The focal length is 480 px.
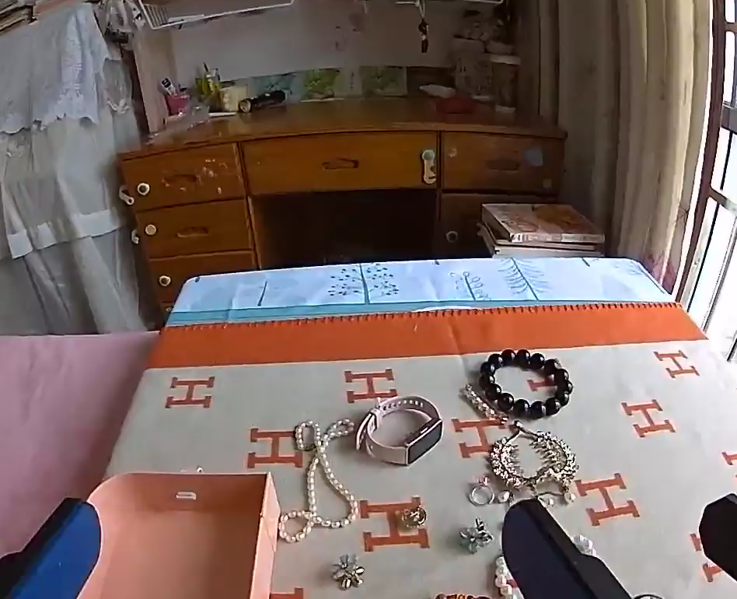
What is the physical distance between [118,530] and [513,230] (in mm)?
897

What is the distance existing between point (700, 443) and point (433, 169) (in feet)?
3.130

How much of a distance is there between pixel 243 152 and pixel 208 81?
52.0cm

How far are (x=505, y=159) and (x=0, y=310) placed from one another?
1572 millimetres

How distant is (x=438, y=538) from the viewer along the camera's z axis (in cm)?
30.3

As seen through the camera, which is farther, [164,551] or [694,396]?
[694,396]

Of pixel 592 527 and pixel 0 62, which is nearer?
pixel 592 527

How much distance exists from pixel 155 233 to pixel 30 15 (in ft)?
2.902

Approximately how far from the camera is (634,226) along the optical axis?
85.8 cm

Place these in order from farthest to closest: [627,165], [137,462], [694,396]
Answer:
[627,165] → [694,396] → [137,462]

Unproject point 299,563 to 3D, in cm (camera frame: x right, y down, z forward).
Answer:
(-4.3, 17.7, 28.6)

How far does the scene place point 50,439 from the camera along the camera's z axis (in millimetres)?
532

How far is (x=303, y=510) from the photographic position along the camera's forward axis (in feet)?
1.063

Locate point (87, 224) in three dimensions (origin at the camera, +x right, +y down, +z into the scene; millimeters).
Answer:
(-765, -234, 1156)

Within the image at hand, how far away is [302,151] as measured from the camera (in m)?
1.162

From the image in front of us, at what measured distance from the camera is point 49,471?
19.16 inches

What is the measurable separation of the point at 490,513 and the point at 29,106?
4.811 ft

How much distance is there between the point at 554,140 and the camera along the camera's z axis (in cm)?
114.5

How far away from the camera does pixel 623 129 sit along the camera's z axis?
2.932ft

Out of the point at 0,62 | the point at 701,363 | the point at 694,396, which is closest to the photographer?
the point at 694,396

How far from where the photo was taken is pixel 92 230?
1173 mm

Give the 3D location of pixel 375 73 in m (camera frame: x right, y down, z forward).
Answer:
(0.049, -0.789, 1.542)

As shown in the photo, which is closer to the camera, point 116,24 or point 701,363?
point 701,363
